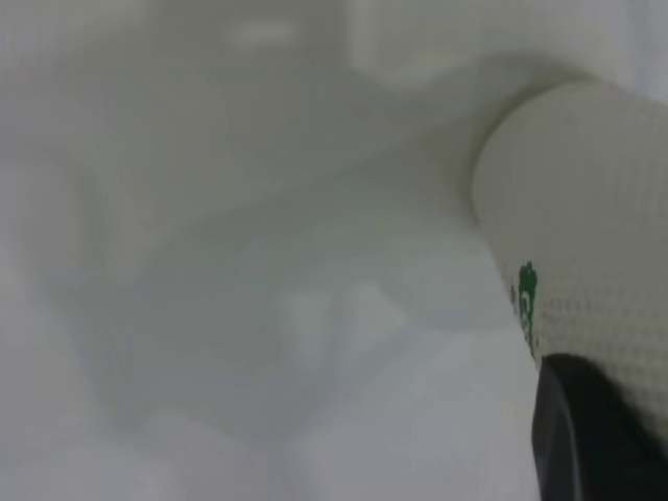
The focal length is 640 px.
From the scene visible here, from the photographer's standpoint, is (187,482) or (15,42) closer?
(15,42)

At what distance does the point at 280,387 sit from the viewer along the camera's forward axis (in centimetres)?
25.0

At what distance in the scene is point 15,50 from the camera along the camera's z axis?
0.184 meters

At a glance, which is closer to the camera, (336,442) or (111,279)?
(111,279)

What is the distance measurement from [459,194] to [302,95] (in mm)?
66

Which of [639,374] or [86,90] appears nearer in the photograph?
[639,374]

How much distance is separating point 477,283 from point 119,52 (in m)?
0.148

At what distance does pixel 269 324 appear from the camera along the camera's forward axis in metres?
0.237

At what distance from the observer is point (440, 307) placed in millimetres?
247

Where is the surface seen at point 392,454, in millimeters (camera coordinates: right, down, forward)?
(22, 84, 275)

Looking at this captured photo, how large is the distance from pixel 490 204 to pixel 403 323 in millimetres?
77

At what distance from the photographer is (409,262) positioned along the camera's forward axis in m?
0.236

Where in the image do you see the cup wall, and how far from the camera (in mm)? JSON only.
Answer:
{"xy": [585, 208], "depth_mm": 137}

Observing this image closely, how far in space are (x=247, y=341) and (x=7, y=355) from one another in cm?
8.2

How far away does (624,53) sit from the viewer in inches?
8.37

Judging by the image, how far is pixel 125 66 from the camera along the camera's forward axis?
0.191 metres

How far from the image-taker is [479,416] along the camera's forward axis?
27.4 centimetres

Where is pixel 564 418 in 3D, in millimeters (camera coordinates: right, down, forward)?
(37, 26, 106)
